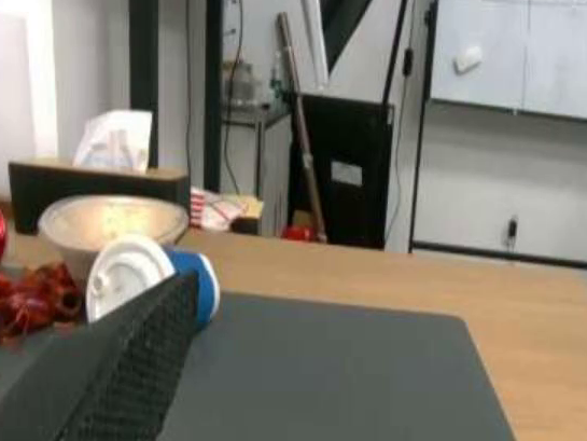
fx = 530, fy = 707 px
Input: what is distance of the surface at (400, 167) to the camera
[mm] Tell me briefly.
Output: The depth of the surface at (400, 167) is 2894 mm.
Input: does the camera sit more than 40 mm from the surface at (83, 347)
Output: yes
Input: From where this photo was taken, how far away is the surface at (28, 193)? [mm] Use a full sentence.
Output: The distance between the lens and the surface at (28, 193) is 804 mm.
Input: How long would a straight line from the surface at (417, 175) to the surface at (530, 355) be? [mm] Use a full sentence.
Output: The vector from the surface at (417, 175) to the surface at (530, 355) has a length of 2289 mm.
Input: the surface at (35, 417) further than 50 mm from cam
Output: yes
Input: Is the surface at (417, 175) less than 3700 mm out from the lens?
Output: yes
Input: Relative to the camera, is the surface at (503, 193) farther off than the surface at (530, 355)?
Output: yes
